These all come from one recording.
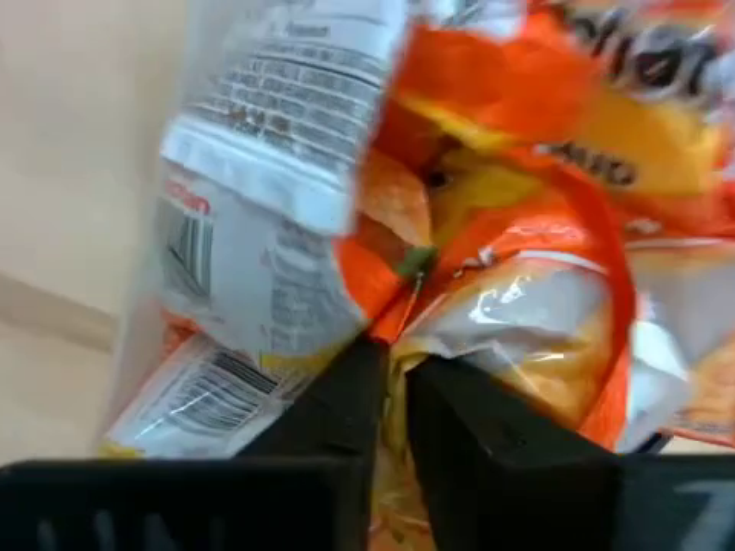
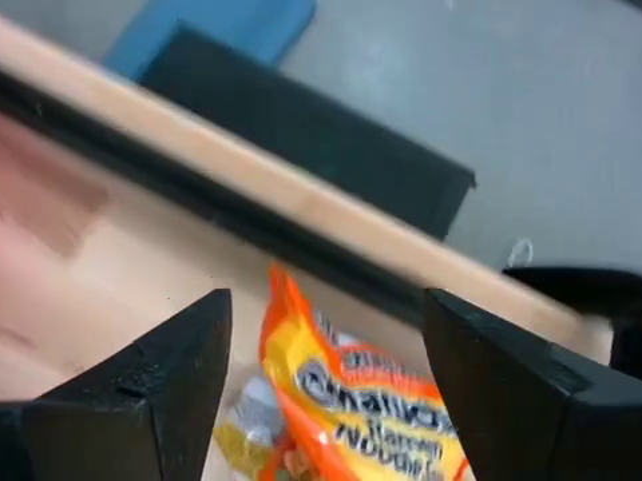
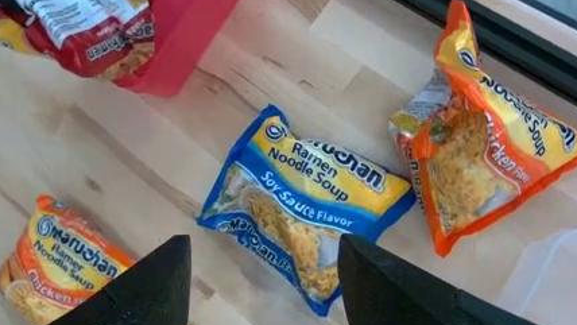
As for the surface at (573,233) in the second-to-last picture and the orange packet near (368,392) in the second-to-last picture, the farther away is the surface at (573,233) in the second-to-last picture.
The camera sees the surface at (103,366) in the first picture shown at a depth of 190 mm.
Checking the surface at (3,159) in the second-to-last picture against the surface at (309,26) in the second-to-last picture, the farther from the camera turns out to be the surface at (309,26) in the second-to-last picture.
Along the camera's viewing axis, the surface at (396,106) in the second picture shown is 1121 mm out.
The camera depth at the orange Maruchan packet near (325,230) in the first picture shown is 85 mm.
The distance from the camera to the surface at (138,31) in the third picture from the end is 150 mm.
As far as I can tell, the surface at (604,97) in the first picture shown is 99 mm from the camera.
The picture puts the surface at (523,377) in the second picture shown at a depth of 70 mm.
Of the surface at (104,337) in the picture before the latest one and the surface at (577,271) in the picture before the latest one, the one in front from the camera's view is the surface at (104,337) in the picture before the latest one.
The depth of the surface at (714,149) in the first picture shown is 101 mm.
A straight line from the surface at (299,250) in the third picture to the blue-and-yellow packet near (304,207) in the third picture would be 30 mm long.
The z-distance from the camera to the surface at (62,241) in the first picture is 170 mm.
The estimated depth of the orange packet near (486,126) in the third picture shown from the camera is 273 mm.
